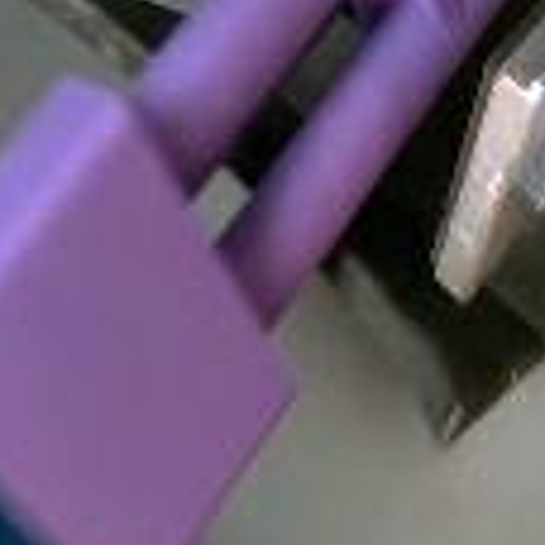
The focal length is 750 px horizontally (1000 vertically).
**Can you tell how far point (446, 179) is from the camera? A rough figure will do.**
I'd say 7 inches.

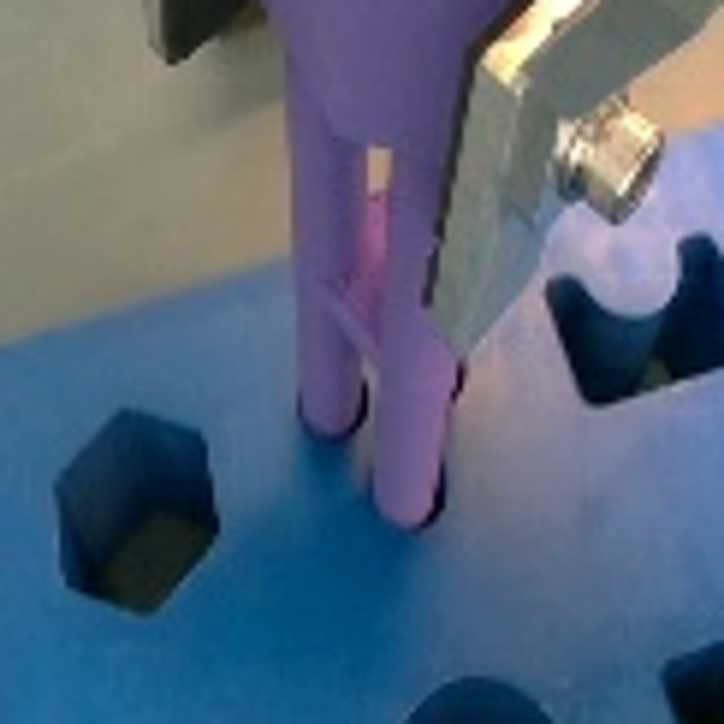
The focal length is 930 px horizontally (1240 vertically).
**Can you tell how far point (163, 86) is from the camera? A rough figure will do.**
I'd say 14 inches.

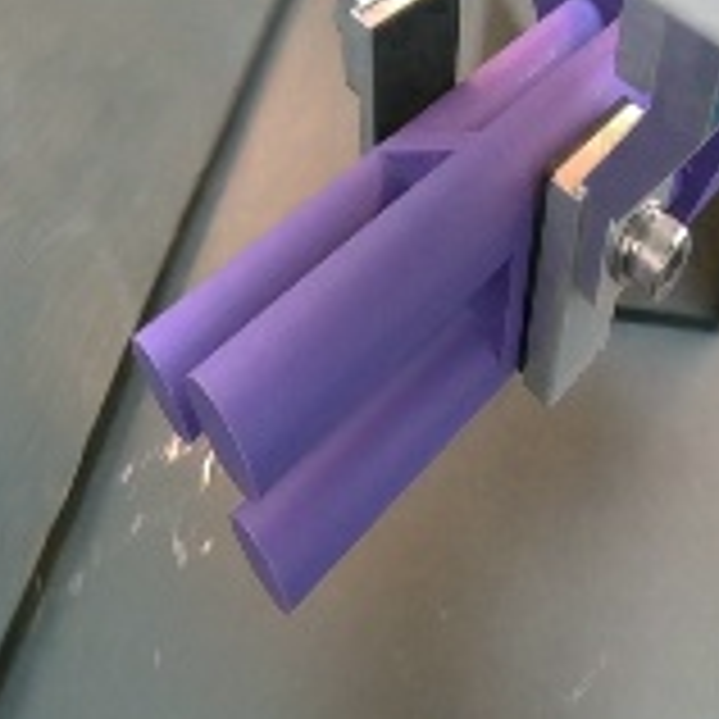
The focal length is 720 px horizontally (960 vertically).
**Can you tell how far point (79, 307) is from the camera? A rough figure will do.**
I'd say 11 inches.

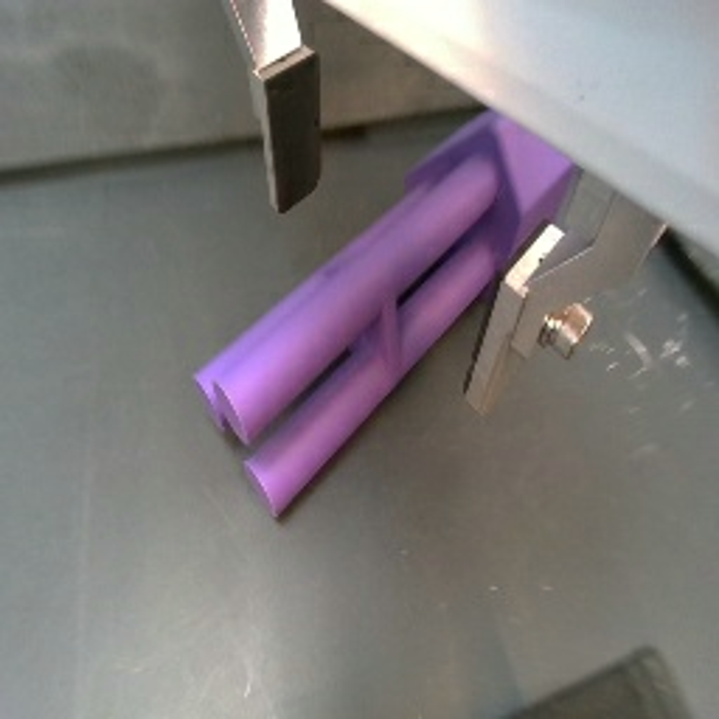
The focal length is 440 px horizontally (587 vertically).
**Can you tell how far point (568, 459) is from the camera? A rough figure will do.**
I'd say 6 inches.

